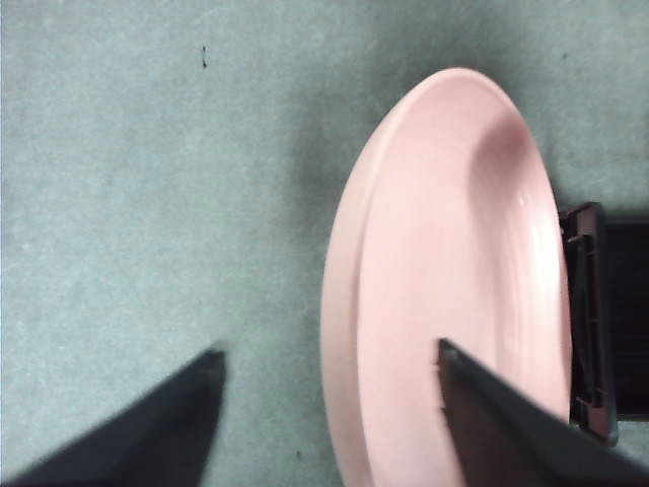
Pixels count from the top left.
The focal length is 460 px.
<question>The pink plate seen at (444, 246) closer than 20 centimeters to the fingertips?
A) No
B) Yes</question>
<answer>B</answer>
